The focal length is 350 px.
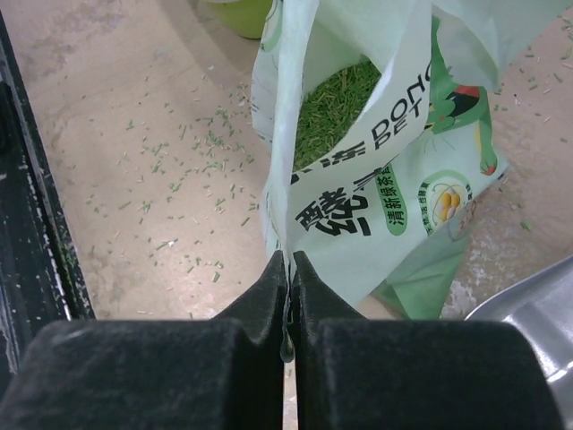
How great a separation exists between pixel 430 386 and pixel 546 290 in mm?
285

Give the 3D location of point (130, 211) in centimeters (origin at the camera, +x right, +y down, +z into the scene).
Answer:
(-16.9, -0.8, 36.6)

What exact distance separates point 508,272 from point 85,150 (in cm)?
45.0

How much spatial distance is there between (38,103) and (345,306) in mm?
542

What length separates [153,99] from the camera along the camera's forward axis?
412mm

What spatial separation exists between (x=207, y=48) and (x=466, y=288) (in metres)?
0.381

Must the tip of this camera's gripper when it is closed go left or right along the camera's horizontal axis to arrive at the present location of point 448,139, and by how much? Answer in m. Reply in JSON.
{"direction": "right", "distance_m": 0.092}

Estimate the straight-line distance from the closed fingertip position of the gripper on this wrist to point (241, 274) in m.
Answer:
0.173

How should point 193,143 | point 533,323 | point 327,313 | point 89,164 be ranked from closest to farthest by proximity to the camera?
point 327,313 → point 533,323 → point 193,143 → point 89,164

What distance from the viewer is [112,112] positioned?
421 millimetres

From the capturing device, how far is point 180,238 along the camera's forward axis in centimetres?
34.1

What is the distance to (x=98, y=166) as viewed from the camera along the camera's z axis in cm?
39.8

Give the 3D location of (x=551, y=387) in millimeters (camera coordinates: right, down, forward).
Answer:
(175, 113, 234)

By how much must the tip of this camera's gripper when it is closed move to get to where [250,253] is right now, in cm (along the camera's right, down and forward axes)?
(-3.7, 1.5, 16.8)

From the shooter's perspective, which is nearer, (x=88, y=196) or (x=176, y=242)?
(x=176, y=242)

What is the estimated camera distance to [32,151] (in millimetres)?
432

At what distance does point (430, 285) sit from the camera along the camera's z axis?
0.835 ft

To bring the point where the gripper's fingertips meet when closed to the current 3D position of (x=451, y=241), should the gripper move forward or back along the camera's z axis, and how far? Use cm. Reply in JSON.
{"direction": "forward", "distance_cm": 9.9}

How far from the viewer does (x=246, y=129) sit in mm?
366

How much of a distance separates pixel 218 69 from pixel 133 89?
0.112 metres

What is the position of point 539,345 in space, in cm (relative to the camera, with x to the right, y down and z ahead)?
(17.4, 8.8, 24.4)

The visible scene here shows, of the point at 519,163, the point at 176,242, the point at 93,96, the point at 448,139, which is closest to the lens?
the point at 448,139

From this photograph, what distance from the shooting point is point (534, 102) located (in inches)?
11.97

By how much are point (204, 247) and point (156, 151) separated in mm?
132

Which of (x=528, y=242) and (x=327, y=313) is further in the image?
(x=528, y=242)

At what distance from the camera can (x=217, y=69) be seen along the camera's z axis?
0.404m

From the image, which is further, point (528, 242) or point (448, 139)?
point (528, 242)
